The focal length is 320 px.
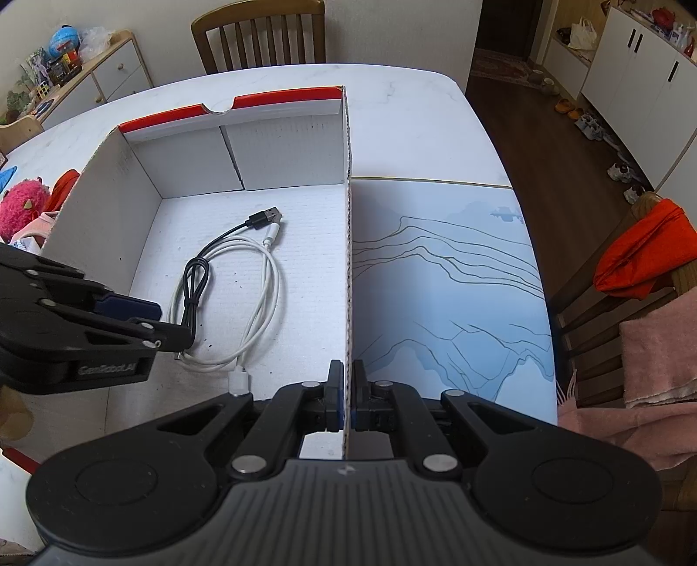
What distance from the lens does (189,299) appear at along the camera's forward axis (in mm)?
219

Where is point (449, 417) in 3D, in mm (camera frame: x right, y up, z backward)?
(27, -36, -74)

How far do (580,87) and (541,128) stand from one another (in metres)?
0.677

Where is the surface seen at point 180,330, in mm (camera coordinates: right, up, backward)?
(-106, -33, -184)

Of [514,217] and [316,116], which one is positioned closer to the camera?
[316,116]

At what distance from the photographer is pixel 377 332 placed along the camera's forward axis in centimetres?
21.0

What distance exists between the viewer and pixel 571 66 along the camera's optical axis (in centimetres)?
146.0

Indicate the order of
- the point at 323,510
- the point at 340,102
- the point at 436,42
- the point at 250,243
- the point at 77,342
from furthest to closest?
the point at 436,42 > the point at 250,243 > the point at 340,102 > the point at 77,342 > the point at 323,510

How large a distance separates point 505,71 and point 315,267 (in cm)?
246.2

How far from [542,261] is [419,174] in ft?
3.280

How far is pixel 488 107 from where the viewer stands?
1.507 metres

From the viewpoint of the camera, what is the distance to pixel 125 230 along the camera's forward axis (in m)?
0.228

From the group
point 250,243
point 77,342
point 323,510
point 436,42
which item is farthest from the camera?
point 436,42

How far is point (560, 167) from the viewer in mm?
1267

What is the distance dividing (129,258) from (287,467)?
263 millimetres

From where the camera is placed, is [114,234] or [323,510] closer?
[323,510]

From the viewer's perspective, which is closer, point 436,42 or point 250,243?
point 250,243

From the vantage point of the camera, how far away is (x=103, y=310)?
0.147 metres

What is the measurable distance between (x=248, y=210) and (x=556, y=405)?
289 millimetres

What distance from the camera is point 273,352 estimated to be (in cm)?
20.6

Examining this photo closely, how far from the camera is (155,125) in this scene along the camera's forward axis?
0.608 feet

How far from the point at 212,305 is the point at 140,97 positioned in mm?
480

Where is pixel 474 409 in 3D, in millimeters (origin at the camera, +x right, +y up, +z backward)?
(34, -35, -75)
